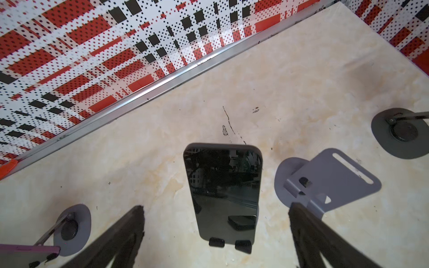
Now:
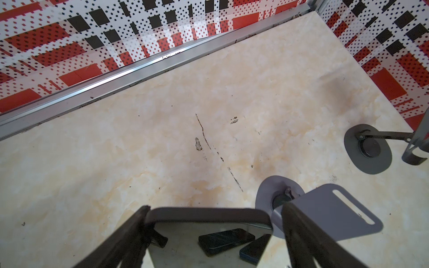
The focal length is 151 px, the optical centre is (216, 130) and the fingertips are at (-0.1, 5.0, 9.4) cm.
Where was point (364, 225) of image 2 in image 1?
[364, 185]
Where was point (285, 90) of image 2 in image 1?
[305, 81]
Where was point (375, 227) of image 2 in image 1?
[374, 186]
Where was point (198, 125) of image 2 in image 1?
[225, 115]
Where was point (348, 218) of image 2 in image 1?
[348, 179]
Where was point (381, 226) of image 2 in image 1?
[380, 185]
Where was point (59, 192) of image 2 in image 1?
[129, 164]
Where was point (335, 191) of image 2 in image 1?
[334, 154]
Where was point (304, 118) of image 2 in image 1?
[326, 104]
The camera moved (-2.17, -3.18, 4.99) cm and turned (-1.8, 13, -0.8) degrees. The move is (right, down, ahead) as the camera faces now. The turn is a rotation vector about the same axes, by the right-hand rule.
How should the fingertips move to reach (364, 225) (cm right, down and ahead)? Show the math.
In image 1: (364, 185)
Lens distortion: small
With the camera's turn undone = (364, 185) rotated by (1.8, -13, 0.8) degrees = (307, 173)
Parallax in x = 307 - 364 = -57 px
Pixels from centre = 307 - 216 = 91 px
Depth = (focal length · move right - pixels from centre · move ahead) / parallax = (151 · (-2.17) - 91 · 4.99) / (-57) = (-327.67 - 454.09) / (-57) = -781.76 / (-57) = 13.7 cm
Right of the camera ≈ 13.5 cm
Down from the camera ≈ 8.2 cm
Offset = (right, down, depth) - fingertips = (13.5, 8.2, 13.7) - (-0.1, 5.0, 9.4) = (13.6, 3.2, 4.3) cm
Is that point where the fingertips would close? no
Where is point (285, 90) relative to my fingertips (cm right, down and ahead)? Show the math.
In image 1: (305, 81)
Lens distortion: small
With the camera's turn undone = (305, 81) rotated by (1.8, -13, 0.8) degrees = (265, 82)
Parallax in x = 265 - 285 = -20 px
Pixels from centre = 265 - 216 = 49 px
Depth = (focal length · move right - pixels from centre · move ahead) / parallax = (151 · (-2.17) - 49 · 4.99) / (-20) = (-327.67 - 244.51) / (-20) = -572.18 / (-20) = 28.6 cm
Right of the camera ≈ 13.0 cm
Down from the camera ≈ -7.1 cm
Offset = (right, down, depth) - fingertips = (13.0, -7.1, 28.6) - (-0.1, 5.0, 9.4) = (13.1, -12.1, 19.2) cm
Is that point where the fingertips would close? no
